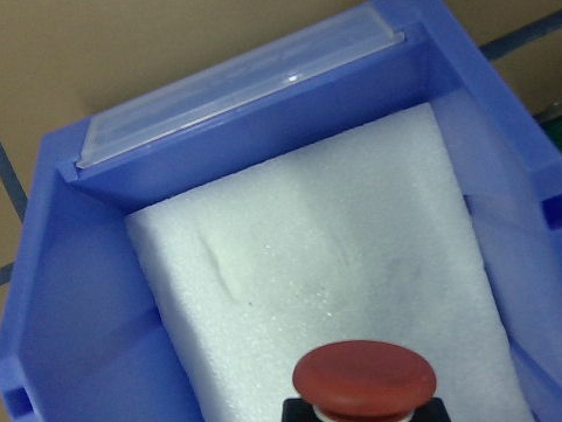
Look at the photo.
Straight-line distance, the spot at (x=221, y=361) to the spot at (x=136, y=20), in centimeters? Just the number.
19.7
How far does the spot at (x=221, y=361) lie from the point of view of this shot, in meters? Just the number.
0.289
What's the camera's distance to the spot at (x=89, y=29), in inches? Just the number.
12.7
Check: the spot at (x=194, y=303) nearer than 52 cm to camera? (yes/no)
yes
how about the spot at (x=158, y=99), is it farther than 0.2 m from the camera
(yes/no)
yes
